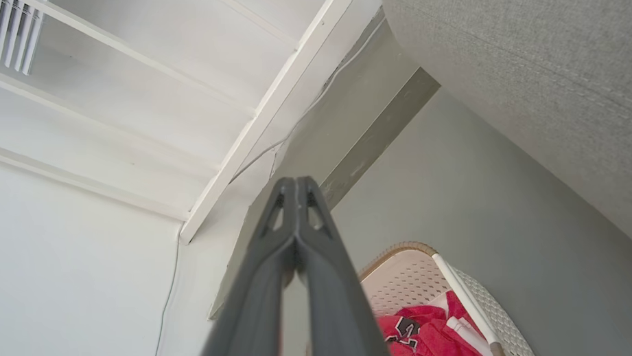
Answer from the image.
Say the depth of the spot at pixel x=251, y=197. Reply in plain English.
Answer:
Approximately 1127 mm.
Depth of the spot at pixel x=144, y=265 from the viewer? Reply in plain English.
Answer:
It's roughly 925 mm from the lens.
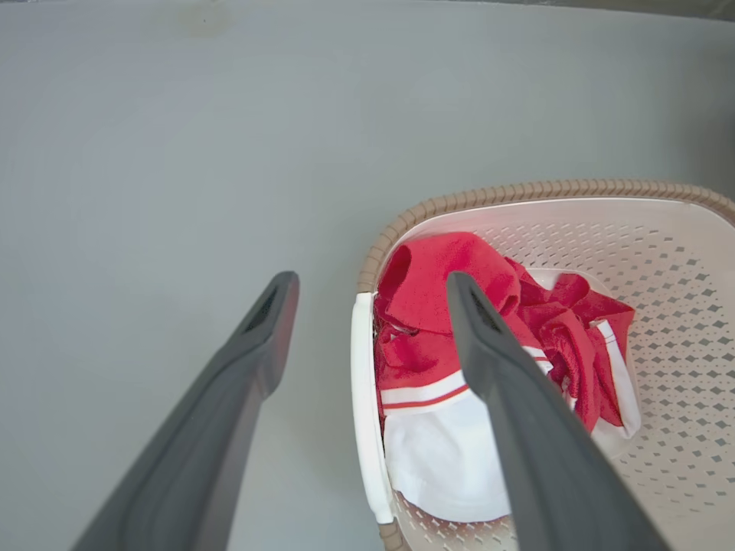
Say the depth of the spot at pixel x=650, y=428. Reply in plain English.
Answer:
Approximately 310 mm.
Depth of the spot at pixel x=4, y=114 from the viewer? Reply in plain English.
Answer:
It's roughly 373 mm from the lens.
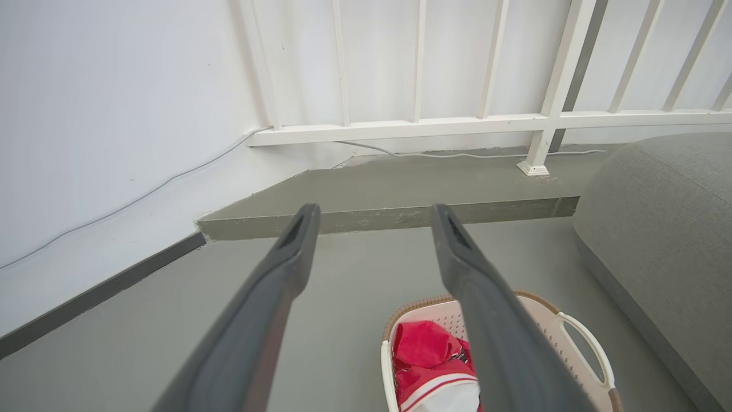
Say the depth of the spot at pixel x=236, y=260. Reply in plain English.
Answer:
Approximately 730 mm.
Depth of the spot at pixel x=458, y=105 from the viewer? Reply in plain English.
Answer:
It's roughly 994 mm from the lens.
